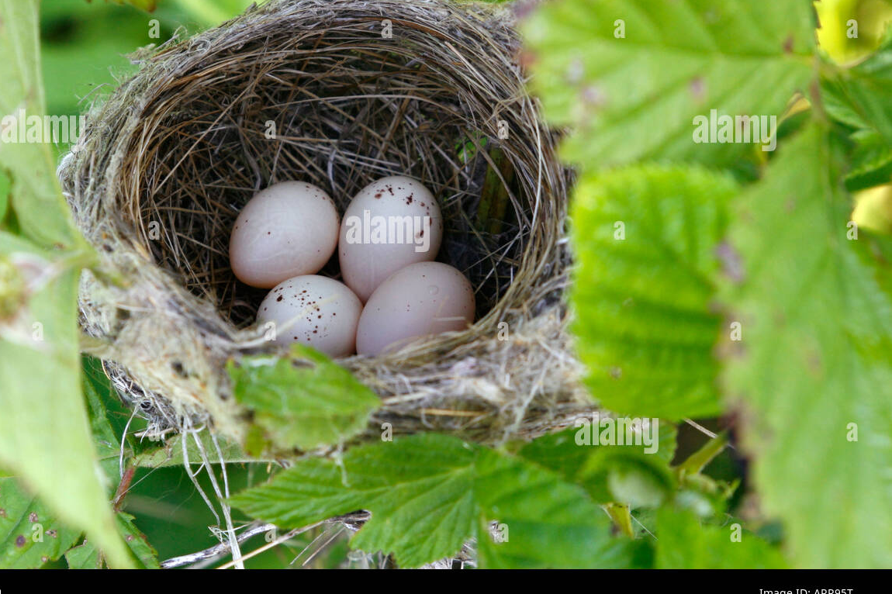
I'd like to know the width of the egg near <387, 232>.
1.6 cm
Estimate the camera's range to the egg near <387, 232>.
16.0 cm
